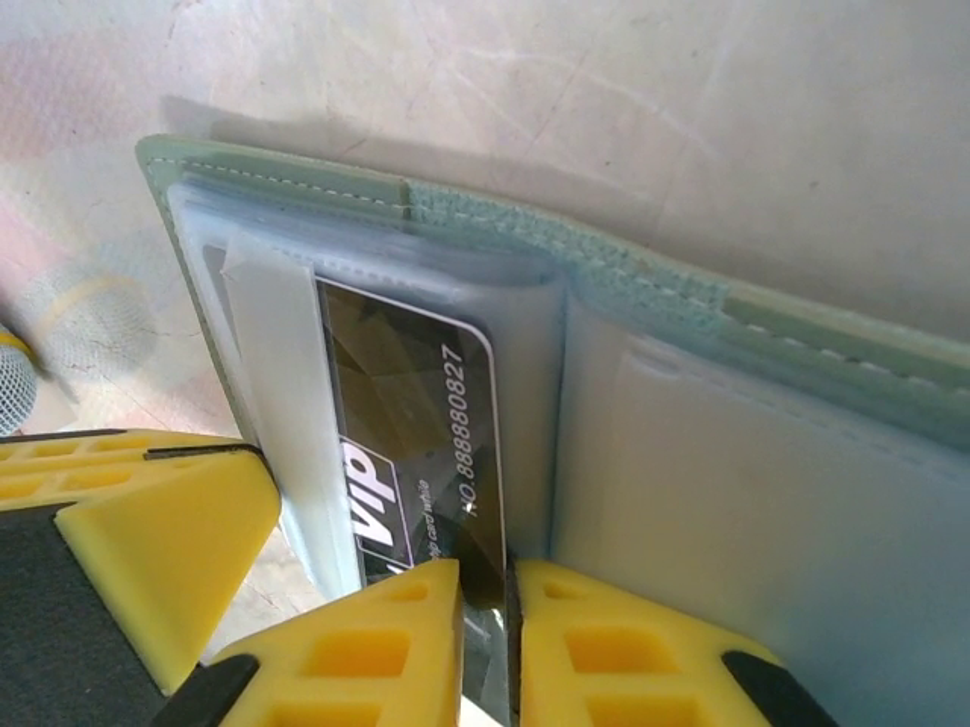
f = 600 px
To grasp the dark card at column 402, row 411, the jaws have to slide left.
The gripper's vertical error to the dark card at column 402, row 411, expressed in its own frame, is 32 millimetres up.
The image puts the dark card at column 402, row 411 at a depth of 80 millimetres.
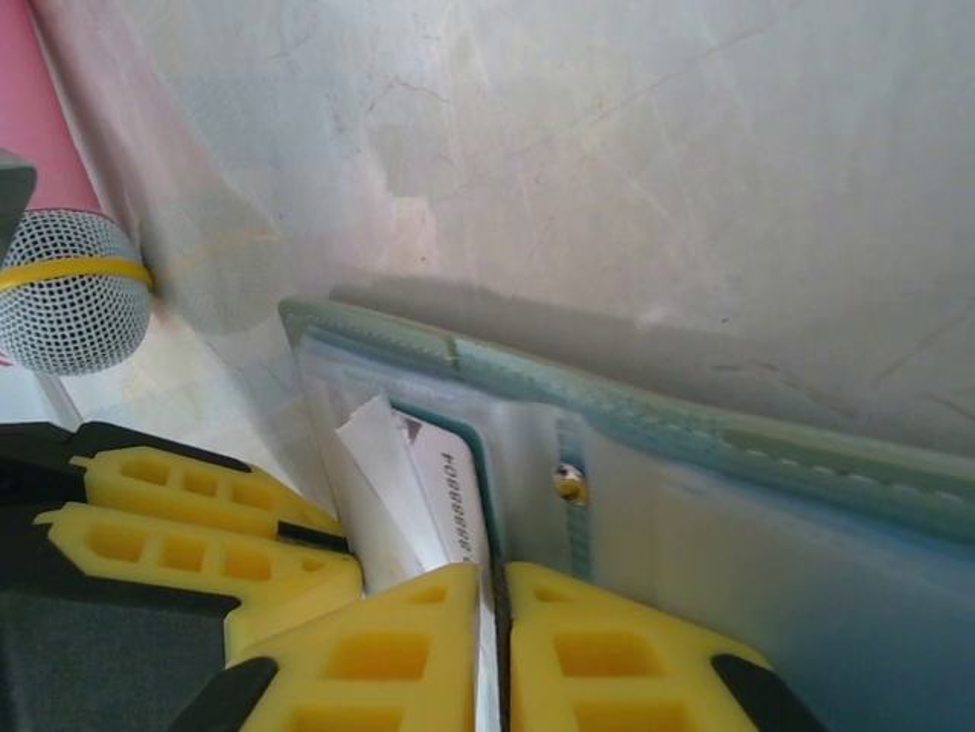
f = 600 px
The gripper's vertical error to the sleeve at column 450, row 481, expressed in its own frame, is 11 millimetres up.
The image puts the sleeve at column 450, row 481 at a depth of 101 millimetres.
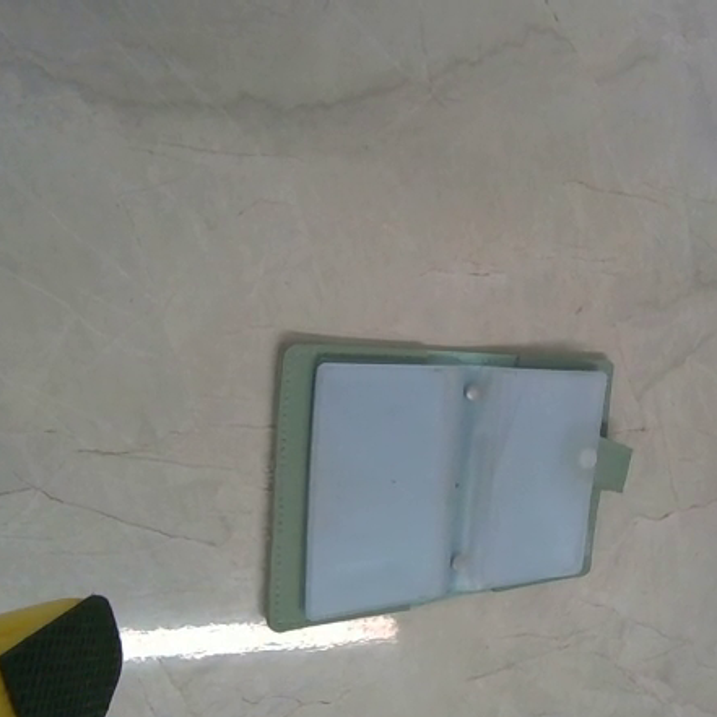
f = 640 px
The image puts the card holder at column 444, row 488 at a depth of 252 millimetres.
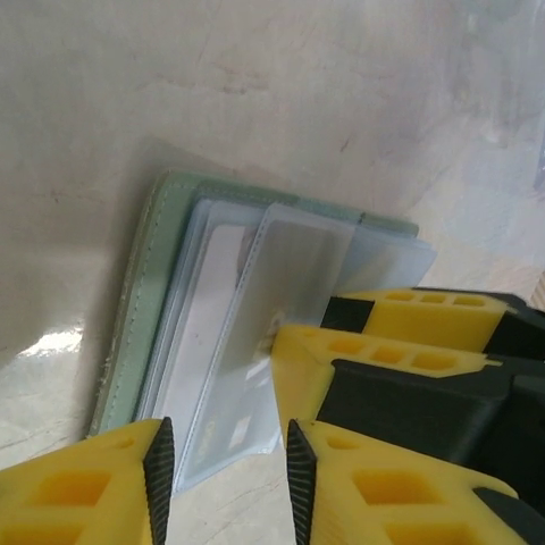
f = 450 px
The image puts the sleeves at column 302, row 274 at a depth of 152 millimetres.
